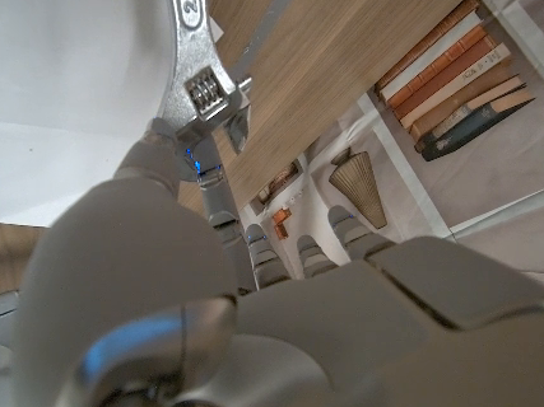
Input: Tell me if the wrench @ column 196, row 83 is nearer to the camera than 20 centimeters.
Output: yes
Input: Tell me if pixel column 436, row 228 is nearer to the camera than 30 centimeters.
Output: no
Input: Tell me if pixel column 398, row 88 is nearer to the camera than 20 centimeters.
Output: no
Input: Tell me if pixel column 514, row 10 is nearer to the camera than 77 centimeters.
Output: yes
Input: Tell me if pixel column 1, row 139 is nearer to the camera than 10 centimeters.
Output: no
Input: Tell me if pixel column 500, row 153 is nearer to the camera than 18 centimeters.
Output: no
